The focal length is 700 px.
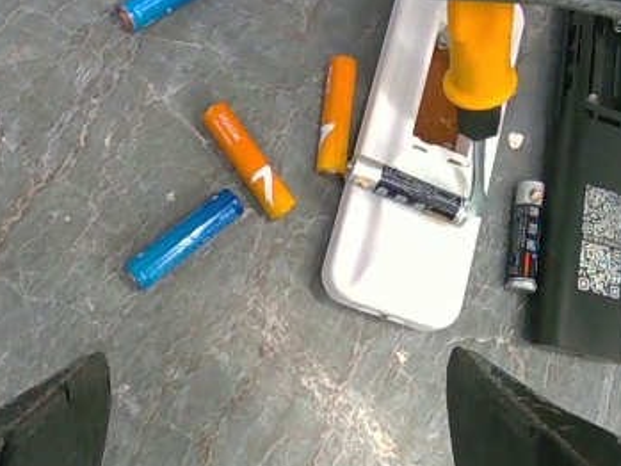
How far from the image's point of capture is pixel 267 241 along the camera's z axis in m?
0.24

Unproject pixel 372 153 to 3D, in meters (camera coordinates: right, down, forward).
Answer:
(0.021, -0.026, 0.236)

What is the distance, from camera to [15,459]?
0.307 ft

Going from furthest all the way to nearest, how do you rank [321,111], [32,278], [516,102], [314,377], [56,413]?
[516,102], [321,111], [314,377], [32,278], [56,413]

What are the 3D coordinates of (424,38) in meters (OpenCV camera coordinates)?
(0.040, -0.069, 0.253)

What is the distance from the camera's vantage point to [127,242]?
0.736 ft

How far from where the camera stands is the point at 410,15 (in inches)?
10.13

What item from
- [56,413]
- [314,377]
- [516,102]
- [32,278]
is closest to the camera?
[56,413]

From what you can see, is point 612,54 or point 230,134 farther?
point 612,54

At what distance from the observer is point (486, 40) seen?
17.4 centimetres

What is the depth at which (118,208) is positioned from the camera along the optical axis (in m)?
0.23

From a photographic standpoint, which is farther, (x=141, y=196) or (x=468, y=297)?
(x=468, y=297)

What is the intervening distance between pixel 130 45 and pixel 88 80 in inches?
0.77

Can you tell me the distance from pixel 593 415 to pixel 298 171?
0.14 m

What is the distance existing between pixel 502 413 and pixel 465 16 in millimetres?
99

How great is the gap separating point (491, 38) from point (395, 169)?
69 mm

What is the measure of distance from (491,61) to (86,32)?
13.5 centimetres

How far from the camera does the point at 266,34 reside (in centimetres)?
25.4

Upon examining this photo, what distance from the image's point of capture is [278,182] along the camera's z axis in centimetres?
23.4

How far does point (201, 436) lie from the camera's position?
21.8cm

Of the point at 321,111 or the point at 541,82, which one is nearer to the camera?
the point at 321,111

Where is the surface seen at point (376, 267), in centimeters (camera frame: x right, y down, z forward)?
(2.1, 1.2, 23.1)

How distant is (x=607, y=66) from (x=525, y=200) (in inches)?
2.73
